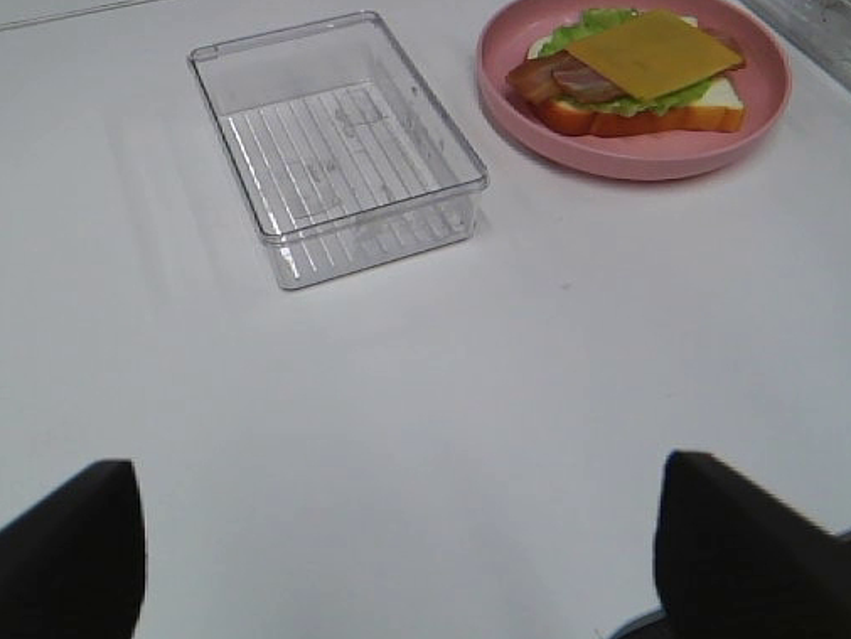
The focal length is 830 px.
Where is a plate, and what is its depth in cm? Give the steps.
Location: (679, 154)
Opposite edges: (477, 79), (789, 79)
Size in pixels = 789 - 477 = 312 px
Real size ≈ 20.3 cm
Distance from the camera = focal length * real size / size in pixels = 830 * 20.3 / 312 = 54.0 cm
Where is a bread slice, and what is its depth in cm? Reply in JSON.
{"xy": [717, 112], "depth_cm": 54.1}
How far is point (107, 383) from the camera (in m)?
0.432
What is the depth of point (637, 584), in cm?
36.2
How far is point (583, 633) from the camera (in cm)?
34.8
